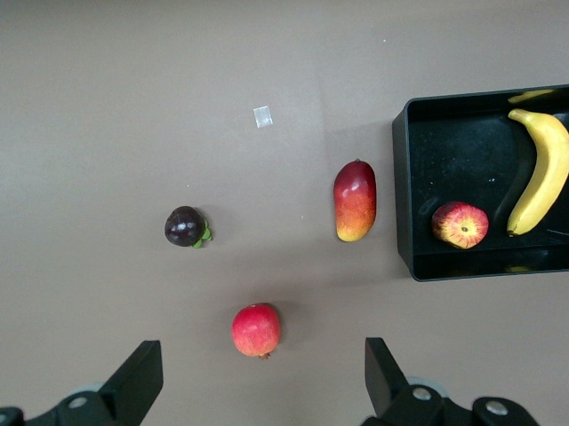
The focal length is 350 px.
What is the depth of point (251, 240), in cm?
56.1
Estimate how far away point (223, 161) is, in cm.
54.4
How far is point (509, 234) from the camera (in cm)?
52.7
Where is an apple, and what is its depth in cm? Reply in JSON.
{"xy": [459, 222], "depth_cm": 48.4}
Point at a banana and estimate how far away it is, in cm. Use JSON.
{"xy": [548, 132], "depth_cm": 49.4}
